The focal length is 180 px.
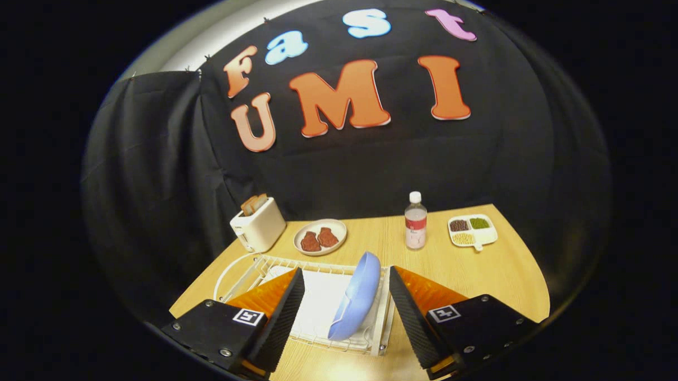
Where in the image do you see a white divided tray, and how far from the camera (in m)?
(472,231), 0.421 m

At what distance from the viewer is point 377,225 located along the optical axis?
619 millimetres

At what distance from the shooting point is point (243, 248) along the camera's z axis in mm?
634

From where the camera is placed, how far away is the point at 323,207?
835 mm

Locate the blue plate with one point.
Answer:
[356, 297]

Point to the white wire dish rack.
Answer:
[244,277]

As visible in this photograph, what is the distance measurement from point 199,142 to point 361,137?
89.1 centimetres

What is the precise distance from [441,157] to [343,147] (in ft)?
1.21

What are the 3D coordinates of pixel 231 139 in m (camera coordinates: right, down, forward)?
(-0.567, -0.311, 0.816)

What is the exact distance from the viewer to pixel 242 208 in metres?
0.59

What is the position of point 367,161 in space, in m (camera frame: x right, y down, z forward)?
(0.107, -0.126, 0.674)

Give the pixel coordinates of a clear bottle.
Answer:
(416, 221)

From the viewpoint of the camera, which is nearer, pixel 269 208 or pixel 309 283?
pixel 309 283

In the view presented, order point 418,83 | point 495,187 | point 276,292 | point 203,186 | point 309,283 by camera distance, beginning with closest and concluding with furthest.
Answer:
point 276,292
point 309,283
point 418,83
point 495,187
point 203,186

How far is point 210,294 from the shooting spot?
0.39m

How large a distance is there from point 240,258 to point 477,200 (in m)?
0.96

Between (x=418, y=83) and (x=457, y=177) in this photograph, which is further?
(x=457, y=177)

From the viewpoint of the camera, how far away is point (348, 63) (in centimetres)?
51.3

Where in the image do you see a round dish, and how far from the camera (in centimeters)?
[320,236], 61.2 centimeters

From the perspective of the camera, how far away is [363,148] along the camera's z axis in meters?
0.66

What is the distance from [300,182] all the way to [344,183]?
207mm

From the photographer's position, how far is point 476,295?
0.25 meters

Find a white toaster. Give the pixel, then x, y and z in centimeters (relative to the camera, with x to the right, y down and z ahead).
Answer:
(258, 225), at (-27.4, 13.5, 56.7)
